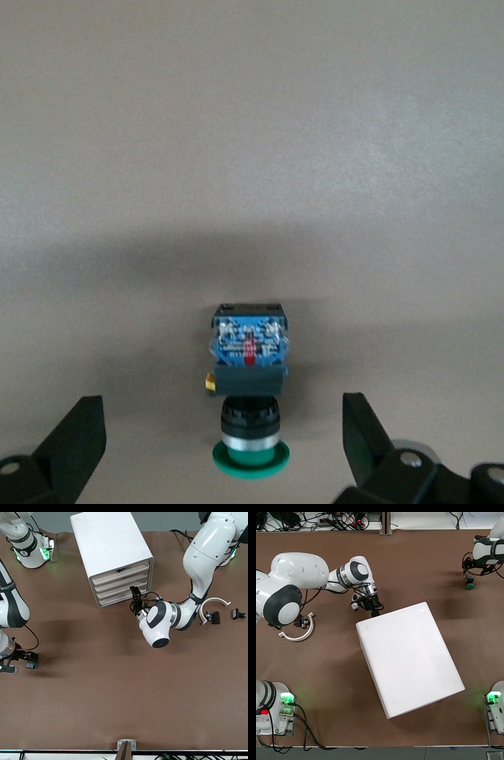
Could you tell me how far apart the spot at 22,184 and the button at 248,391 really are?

About 6.2 inches.

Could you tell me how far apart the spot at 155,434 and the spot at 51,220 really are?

About 5.1 inches.

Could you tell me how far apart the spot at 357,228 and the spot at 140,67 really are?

About 5.3 inches.

